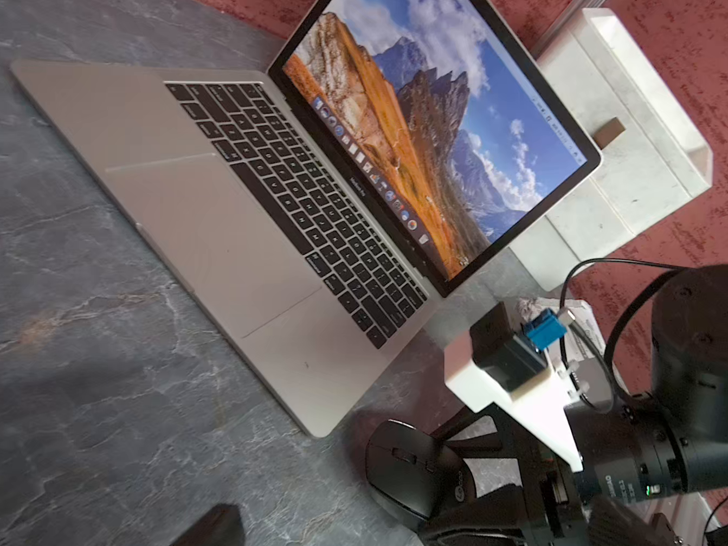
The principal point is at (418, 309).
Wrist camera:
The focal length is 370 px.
I'm trying to figure out where the laptop is compared to the tips of the gripper fingers. Can you give me x, y, z in millimetres? The axes follow the camera: x right, y down, z forward.
-96, -168, 272
camera frame (x right, y down, z forward): where is the black mouse relative to the fingertip point, in millimetres?
4, 53, 146
